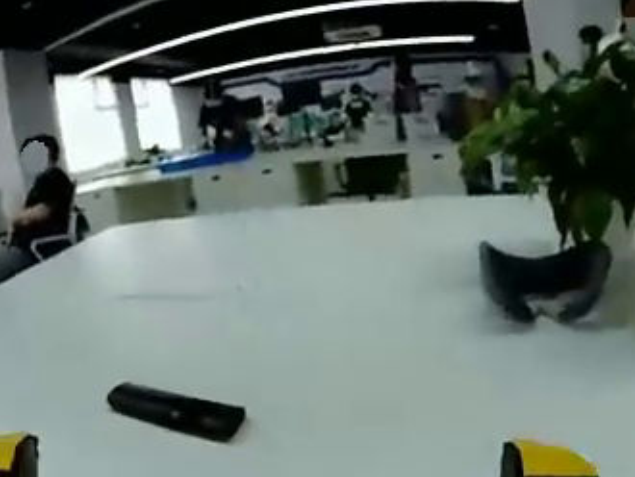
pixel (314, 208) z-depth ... 112.5 cm
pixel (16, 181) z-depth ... 291.6 cm
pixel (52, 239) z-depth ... 190.0 cm
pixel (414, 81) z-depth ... 352.4 cm
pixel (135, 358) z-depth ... 44.4 cm
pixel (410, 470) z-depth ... 26.1 cm
